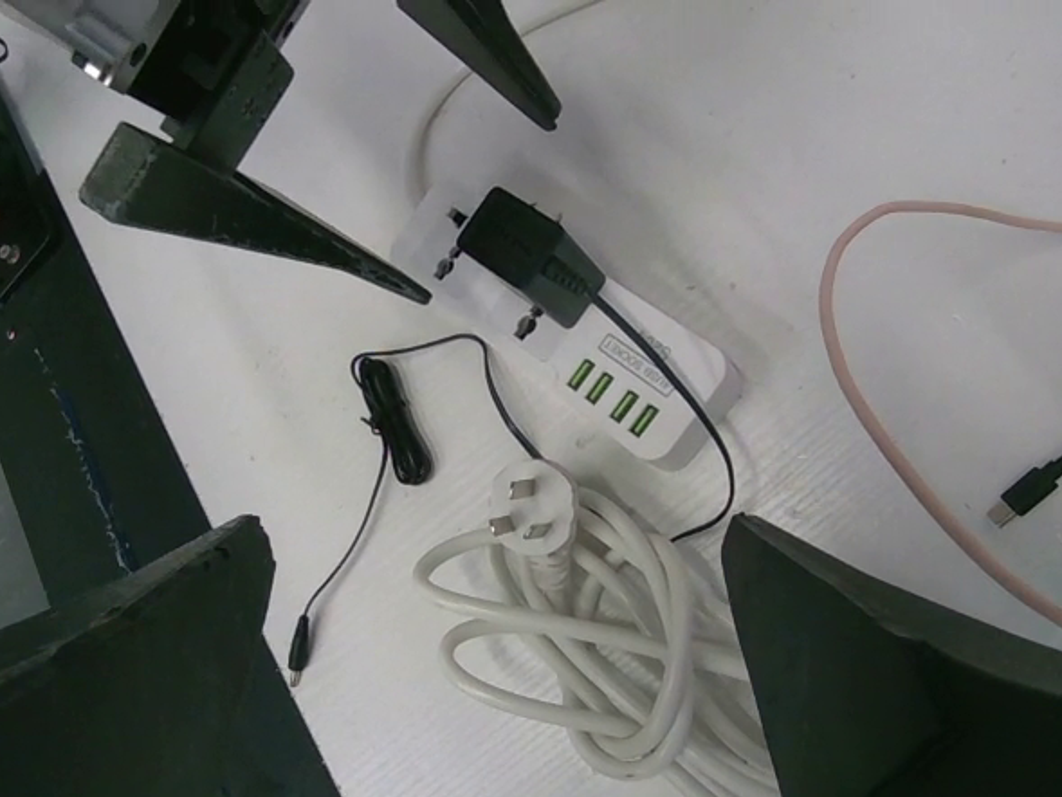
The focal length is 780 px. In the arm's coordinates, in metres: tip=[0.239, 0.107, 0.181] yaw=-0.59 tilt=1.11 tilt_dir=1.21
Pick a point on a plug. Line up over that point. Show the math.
Plug: at (531, 251)
Where the gripper would land: (671, 554)
Gap right in the picture: about -0.032 m
Gap up in the picture: about 0.100 m
Picture right, in the arm's axes = (cos(yaw), sin(yaw)) = (cos(-0.59), sin(-0.59)) = (0.831, -0.556)
Picture up, in the arm's axes = (-sin(yaw), cos(yaw)) = (0.556, 0.831)
Move = gap right * picture right + gap up * picture up = -0.032 * (0.831, -0.556) + 0.100 * (0.556, 0.831) = (0.029, 0.101) m
Target = tip + move = (0.239, 0.107) + (0.029, 0.101) = (0.268, 0.208) m
Distance to move = sqrt(0.029^2 + 0.101^2) = 0.105 m
Lined up already (within 0.02 m)? 0.105 >= 0.02, so no
